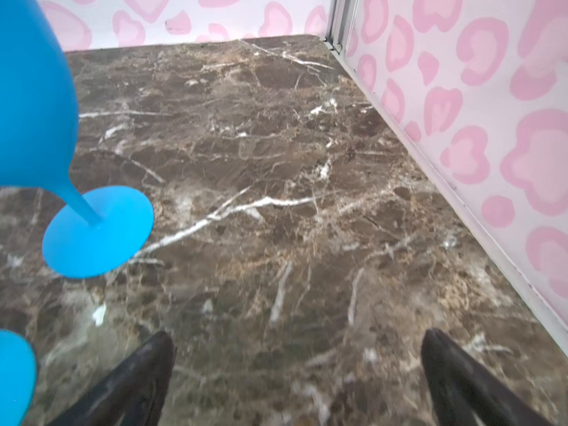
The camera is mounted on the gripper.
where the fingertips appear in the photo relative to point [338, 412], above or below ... above
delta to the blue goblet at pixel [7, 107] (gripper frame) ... left 107 millimetres, up 74 millimetres, forward 39 millimetres
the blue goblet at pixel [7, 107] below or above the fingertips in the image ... above
